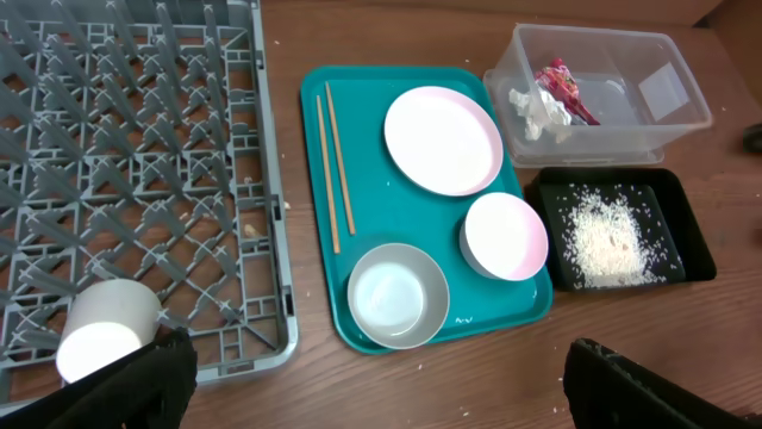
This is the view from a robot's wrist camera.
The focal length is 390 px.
[request] How far must the end effector move forward until its tips are level with the teal tray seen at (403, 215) in inches?
[reply] 16.0 inches.
[request] Gripper needs to go left or right to reach the small white cup seen at (112, 325)?
[reply] Left.
[request] Is the target, the teal tray, left or right of where the fingers are?
[reply] Right.
[request] camera to the small white cup seen at (112, 325) distance pls
I need it in inches.
[reply] 12.1 inches.
